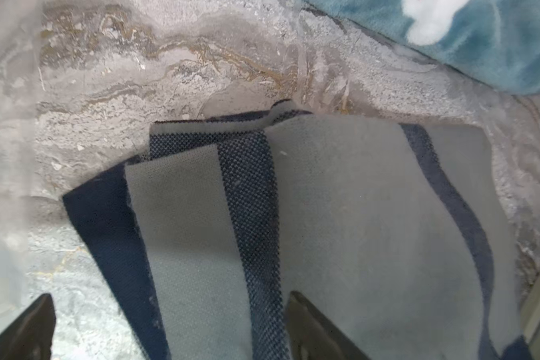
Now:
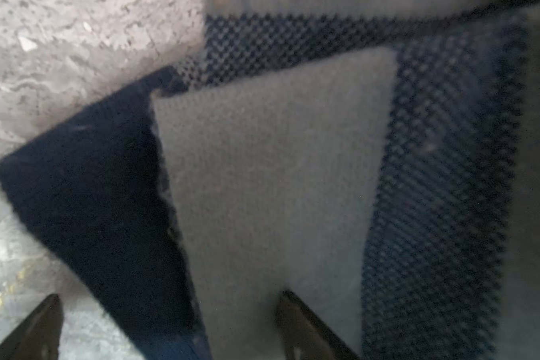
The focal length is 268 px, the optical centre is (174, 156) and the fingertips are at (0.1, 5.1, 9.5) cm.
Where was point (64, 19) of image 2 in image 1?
[96, 137]
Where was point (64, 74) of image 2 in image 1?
[94, 159]
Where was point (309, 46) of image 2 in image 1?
[192, 144]
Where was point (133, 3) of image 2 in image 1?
[125, 129]
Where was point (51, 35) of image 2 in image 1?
[90, 143]
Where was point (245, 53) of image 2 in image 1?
[164, 148]
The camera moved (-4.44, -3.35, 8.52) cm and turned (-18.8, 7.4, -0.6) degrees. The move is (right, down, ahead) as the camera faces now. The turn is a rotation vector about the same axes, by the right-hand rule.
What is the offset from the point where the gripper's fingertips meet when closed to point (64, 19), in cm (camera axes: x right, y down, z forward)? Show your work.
Match in image 1: (96, 137)
Lens distortion: small, but non-square pixels can throw off triangulation
Estimated depth ≈ 7.8 cm
Right of the camera ≈ -3.2 cm
Down from the camera ≈ -3.7 cm
Offset = (right, down, depth) - fingertips = (-3.2, -3.7, 7.8) - (0.1, 5.1, 9.5) = (-3.3, -8.8, -1.7) cm
Between the fingers? no
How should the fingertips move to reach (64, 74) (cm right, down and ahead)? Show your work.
Match in image 1: (94, 159)
Lens distortion: small
With the camera's turn undone = (94, 159) rotated by (18.8, -7.4, 0.6) degrees = (49, 65)
Shift in x = 49 - 64 = -15 px
Pixels from centre = 49 - 174 = -125 px
Depth = (focal length × move right - pixels from centre × move ahead) / shift = (268 × (-4.44) - (-125) × 8.52) / (-15) = (-1189.92 - (-1065)) / (-15) = -124.92 / (-15) = 8.3 cm
Right of the camera ≈ -3.4 cm
Down from the camera ≈ -2.4 cm
Offset = (right, down, depth) - fingertips = (-3.4, -2.4, 8.3) - (0.1, 5.1, 9.5) = (-3.5, -7.5, -1.2) cm
Between the fingers? no
